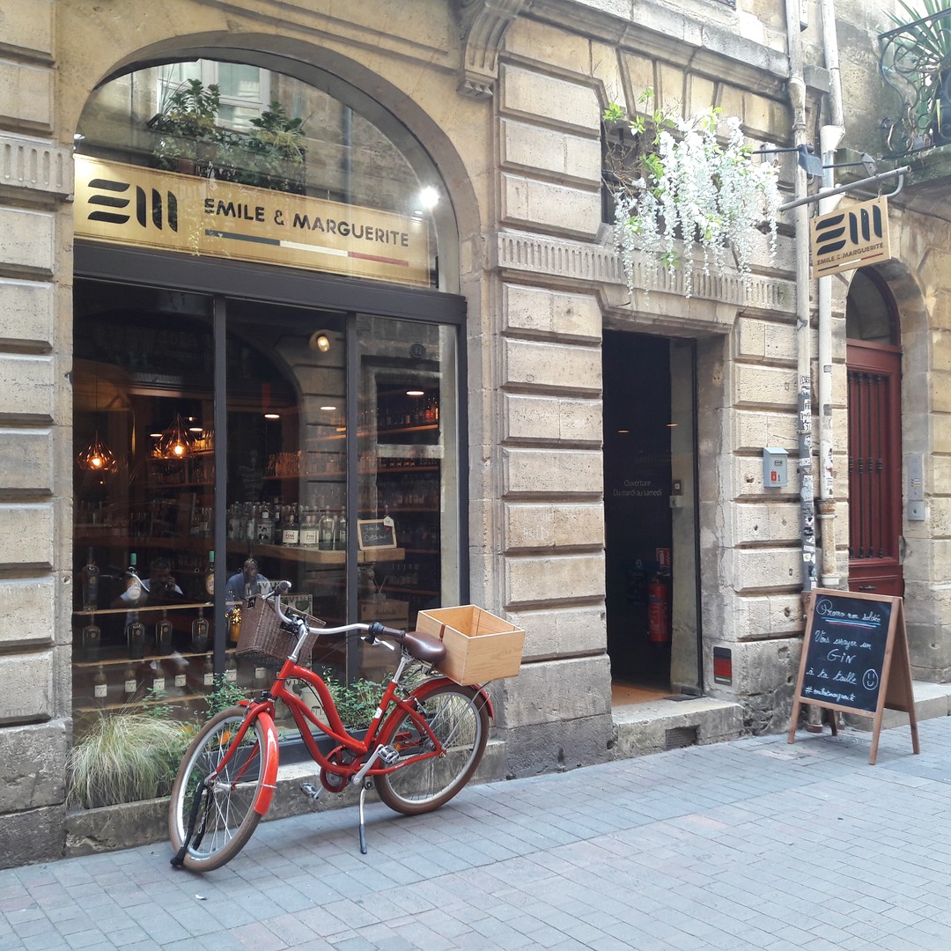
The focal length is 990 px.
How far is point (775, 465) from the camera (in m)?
9.047
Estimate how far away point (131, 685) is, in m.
6.637
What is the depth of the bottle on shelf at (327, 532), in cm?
735.9
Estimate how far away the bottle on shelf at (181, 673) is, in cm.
673.0
